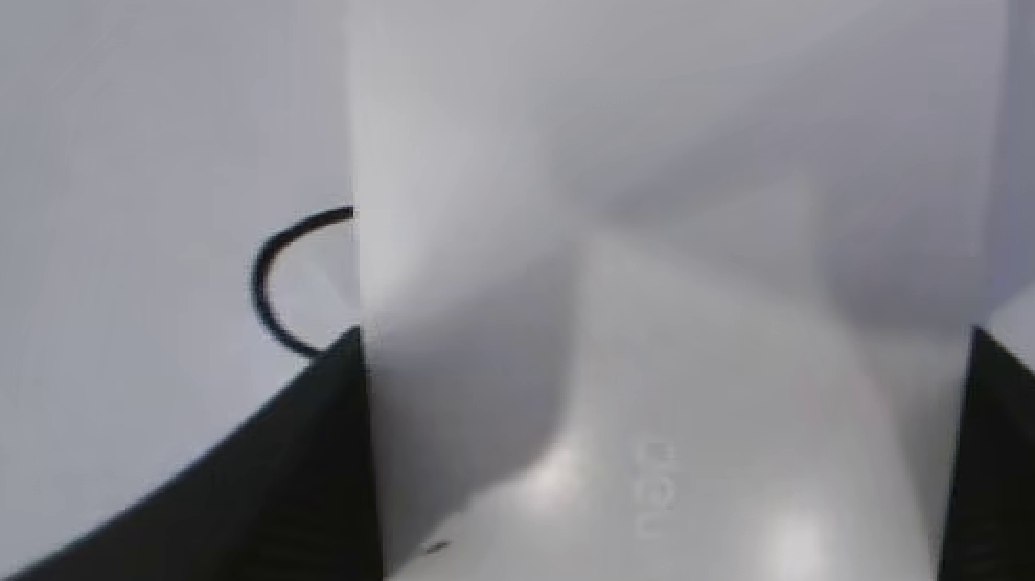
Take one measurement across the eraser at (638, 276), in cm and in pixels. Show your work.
Real size: about 6.2 cm
Edge pixels: (360, 276), (975, 276)
Size in the image = 975 - 360 = 615 px
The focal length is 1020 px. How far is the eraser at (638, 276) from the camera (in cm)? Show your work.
Depth = focal length * real size / size in the image = 1020 * 6.2 / 615 = 10.3 cm
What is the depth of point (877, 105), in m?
0.10
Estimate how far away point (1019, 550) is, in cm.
9.0
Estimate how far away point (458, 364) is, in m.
0.11
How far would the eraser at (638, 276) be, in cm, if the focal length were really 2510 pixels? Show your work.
Depth = focal length * real size / size in the image = 2510 * 6.2 / 615 = 25.3 cm
